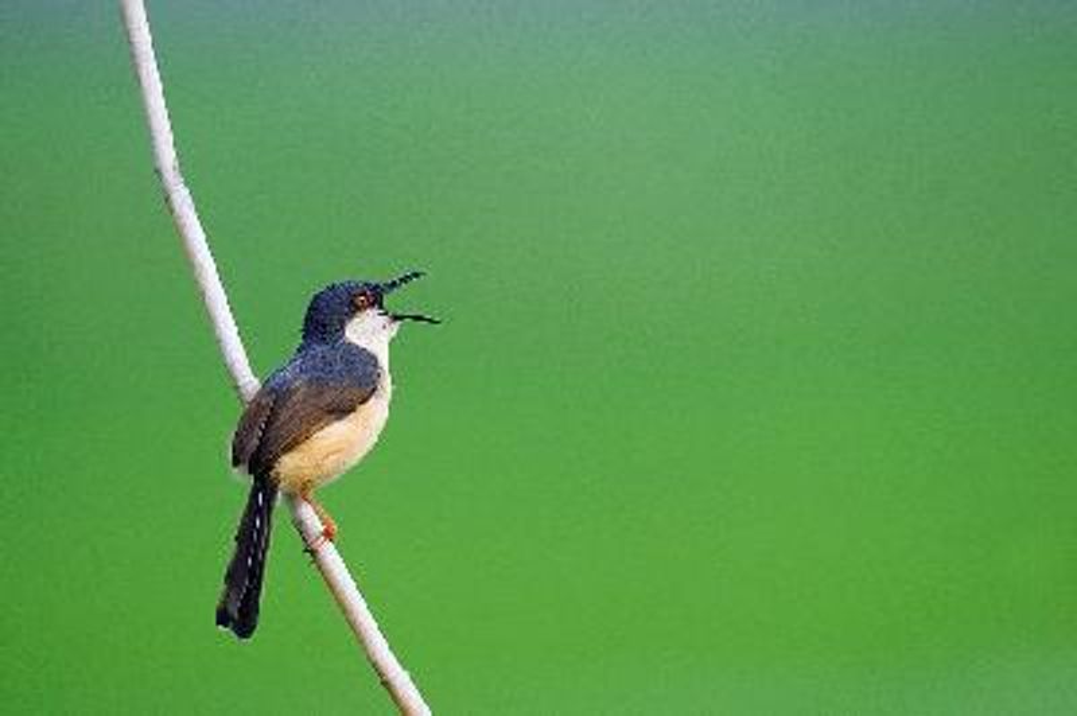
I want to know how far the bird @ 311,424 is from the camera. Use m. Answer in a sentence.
Relative to the camera, the bird @ 311,424 sits at a depth of 0.754 m.
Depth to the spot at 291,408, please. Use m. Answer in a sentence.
Seen from the camera, the spot at 291,408 lies at a depth of 0.747 m.
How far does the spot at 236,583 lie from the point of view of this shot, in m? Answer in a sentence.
In this image, the depth of the spot at 236,583 is roughly 0.719 m.
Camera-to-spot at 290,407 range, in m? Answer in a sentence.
From the look of it, the spot at 290,407 is 0.746 m from the camera.
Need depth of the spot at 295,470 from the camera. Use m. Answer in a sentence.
Looking through the camera, the spot at 295,470 is about 0.756 m away.
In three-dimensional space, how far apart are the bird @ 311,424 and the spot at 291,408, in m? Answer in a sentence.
The actual distance between the bird @ 311,424 and the spot at 291,408 is close to 0.011 m.
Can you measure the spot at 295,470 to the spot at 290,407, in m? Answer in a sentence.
The real-world distance between the spot at 295,470 and the spot at 290,407 is approximately 0.022 m.
